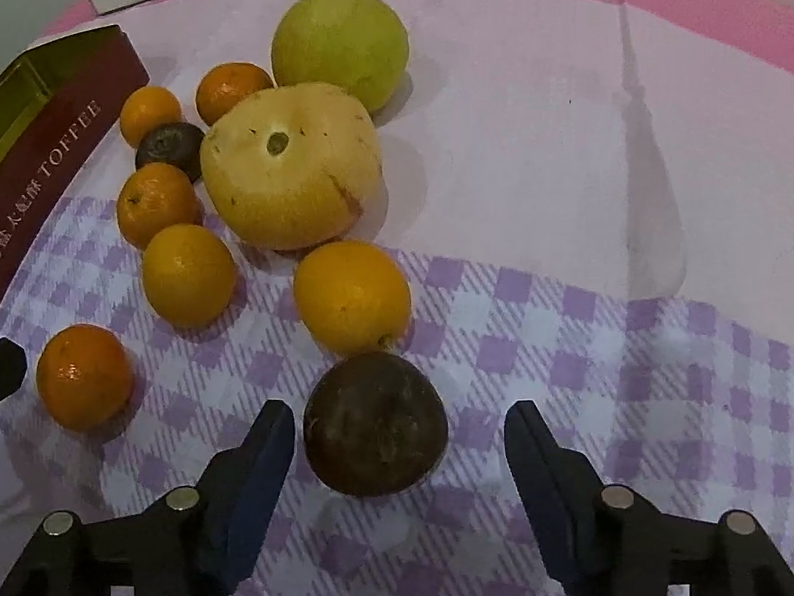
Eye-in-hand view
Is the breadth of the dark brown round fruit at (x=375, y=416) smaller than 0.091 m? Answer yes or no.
yes
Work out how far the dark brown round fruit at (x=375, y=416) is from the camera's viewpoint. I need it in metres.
about 0.117 m
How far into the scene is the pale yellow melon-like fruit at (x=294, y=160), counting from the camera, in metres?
about 0.143 m
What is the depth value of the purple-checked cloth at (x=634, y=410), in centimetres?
about 13.2 cm
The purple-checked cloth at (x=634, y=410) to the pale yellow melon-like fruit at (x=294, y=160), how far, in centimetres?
about 14.1 cm
